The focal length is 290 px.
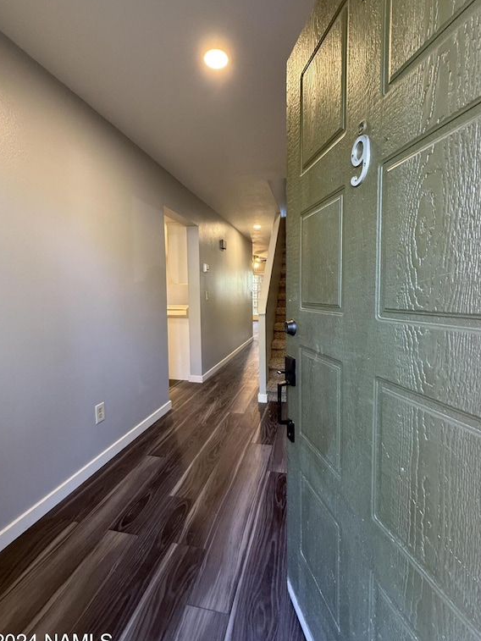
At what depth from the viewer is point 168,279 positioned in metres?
4.20

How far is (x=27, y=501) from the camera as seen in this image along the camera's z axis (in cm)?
154

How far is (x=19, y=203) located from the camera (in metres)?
1.45

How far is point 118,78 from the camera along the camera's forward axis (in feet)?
5.28

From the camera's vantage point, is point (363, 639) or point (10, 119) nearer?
point (363, 639)

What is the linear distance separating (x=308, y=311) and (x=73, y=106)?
1961 mm

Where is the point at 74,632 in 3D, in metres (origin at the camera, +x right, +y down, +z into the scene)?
(-0.59, 1.10, 1.07)

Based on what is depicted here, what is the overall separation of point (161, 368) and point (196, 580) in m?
1.85

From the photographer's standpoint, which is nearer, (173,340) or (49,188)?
(49,188)

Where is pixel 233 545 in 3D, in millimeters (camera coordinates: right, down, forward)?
(-31, 1056, 1391)

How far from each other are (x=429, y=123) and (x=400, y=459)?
0.60 meters

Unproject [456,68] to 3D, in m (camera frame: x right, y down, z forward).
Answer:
(0.31, -0.37, 0.40)

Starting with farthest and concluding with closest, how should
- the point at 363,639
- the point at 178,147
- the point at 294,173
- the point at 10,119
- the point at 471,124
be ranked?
the point at 178,147, the point at 10,119, the point at 294,173, the point at 363,639, the point at 471,124

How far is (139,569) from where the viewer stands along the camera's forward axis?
1.29 meters

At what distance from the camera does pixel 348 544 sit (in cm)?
73

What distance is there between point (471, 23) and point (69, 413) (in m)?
2.17

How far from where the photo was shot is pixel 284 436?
95.8 inches

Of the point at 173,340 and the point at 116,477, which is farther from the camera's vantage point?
the point at 173,340

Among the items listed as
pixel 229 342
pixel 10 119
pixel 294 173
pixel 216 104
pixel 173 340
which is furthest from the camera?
pixel 229 342

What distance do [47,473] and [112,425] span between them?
1.80 ft

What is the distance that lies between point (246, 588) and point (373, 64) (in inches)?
68.0

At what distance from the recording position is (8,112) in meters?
1.38

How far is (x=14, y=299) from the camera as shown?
4.73ft
